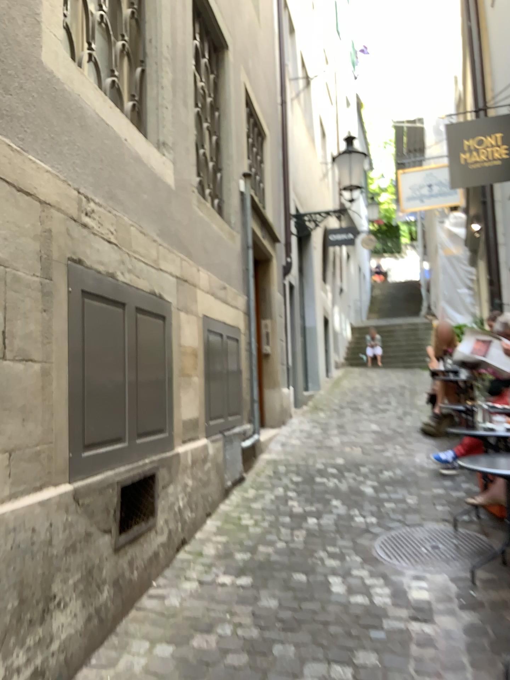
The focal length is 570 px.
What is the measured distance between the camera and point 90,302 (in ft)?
8.05

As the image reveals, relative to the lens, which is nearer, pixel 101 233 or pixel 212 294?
pixel 101 233

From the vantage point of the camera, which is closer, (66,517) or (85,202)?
(66,517)

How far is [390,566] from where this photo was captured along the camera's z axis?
3.08 metres

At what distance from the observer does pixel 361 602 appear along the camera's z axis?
104 inches

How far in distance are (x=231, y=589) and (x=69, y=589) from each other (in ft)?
3.10

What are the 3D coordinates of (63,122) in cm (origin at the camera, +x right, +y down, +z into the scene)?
(-78, -87, 232)

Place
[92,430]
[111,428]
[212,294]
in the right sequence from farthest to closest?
[212,294], [111,428], [92,430]

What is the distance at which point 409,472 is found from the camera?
16.2ft

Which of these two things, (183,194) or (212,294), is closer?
(183,194)

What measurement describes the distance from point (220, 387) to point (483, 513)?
204 cm

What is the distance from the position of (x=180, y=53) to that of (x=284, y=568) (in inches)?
133

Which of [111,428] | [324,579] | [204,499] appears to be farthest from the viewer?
[204,499]

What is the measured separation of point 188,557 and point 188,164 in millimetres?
2552

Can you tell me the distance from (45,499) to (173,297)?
1674 millimetres

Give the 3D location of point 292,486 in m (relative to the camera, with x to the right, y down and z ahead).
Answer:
(0.29, 1.20, 4.64)

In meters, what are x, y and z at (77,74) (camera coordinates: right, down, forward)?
(-0.78, -1.14, 2.48)

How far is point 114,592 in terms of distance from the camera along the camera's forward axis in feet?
8.10

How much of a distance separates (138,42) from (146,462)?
255cm

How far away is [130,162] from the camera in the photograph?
2.97 meters

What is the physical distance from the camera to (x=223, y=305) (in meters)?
4.66

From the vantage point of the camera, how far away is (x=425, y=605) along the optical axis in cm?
262

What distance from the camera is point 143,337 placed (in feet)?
9.76
